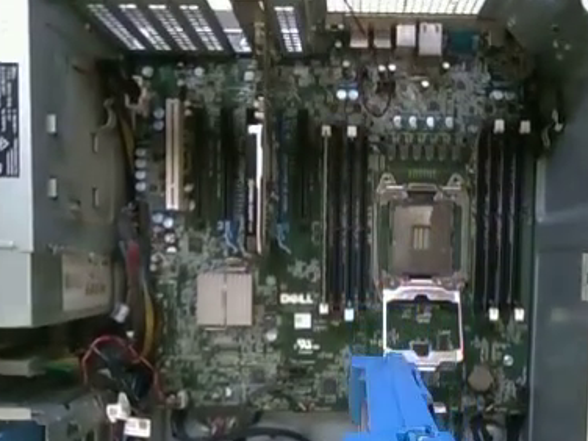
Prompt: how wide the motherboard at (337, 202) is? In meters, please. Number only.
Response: 0.312

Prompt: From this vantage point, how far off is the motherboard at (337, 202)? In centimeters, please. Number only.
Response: 50.3

